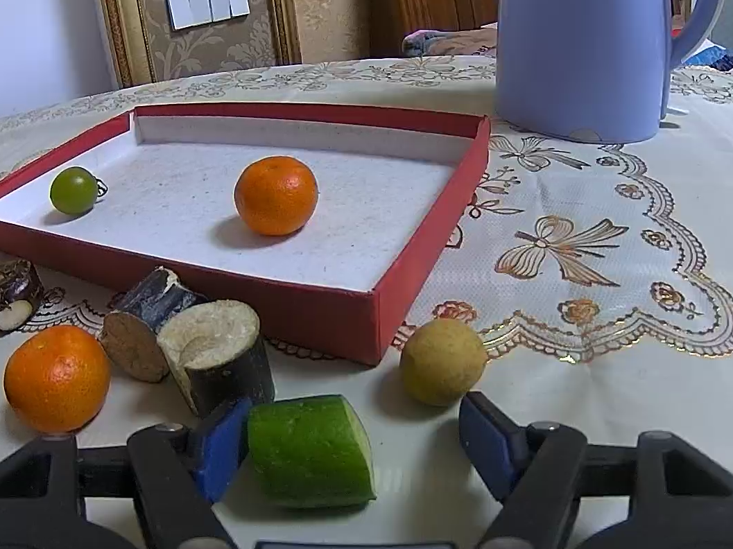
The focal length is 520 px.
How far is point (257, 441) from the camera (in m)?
0.133
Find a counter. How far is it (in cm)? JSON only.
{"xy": [683, 268], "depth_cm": 21.7}
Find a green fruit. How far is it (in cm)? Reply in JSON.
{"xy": [74, 190], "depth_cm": 30.9}
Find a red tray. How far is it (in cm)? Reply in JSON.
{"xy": [419, 254], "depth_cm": 20.9}
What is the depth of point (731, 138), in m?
0.356
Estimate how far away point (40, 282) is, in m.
0.242
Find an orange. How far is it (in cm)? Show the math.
Position in the image: (275, 195)
Edges: (234, 196), (317, 196)
Size in pixels = 317 - 234 = 83 px
Physical size ≈ 4.3 cm
Depth = focal length × physical size / size in pixels = 520 × 4.3 / 83 = 26.9 cm
